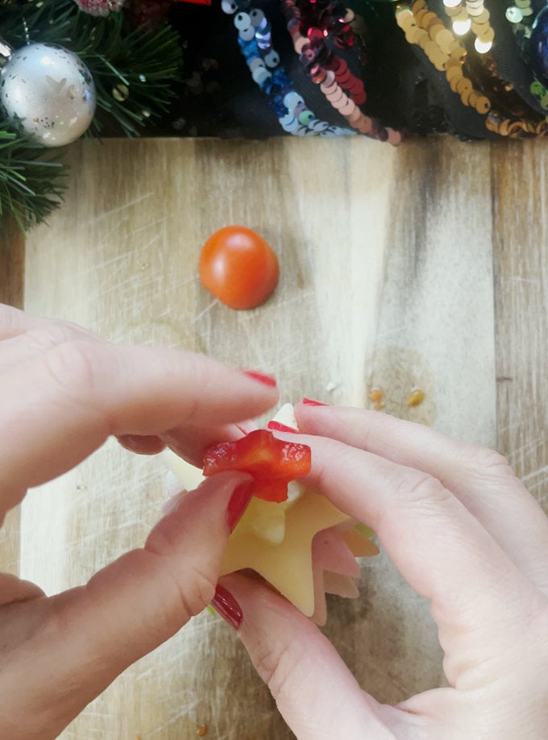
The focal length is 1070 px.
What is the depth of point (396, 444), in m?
0.296
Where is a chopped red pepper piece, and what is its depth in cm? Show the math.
Position in the image: (261, 462)
Endpoints: (205, 454), (309, 469)
Size in pixels = sqrt((309 - 205)^2 + (469 - 454)^2) = 105 px
Actual size: about 2.5 cm
Distance = focal length * actual size / size in pixels = 1070 * 2.5 / 105 = 25.5 cm
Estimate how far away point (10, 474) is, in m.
0.220
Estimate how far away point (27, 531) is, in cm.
35.0
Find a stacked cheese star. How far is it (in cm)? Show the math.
Position in the image: (292, 539)
Endpoints: (167, 451), (357, 592)
Size in pixels = sqrt((357 - 167)^2 + (592 - 451)^2) = 237 px
Actual size: about 6.3 cm
Distance = focal length * actual size / size in pixels = 1070 * 6.3 / 237 = 28.4 cm
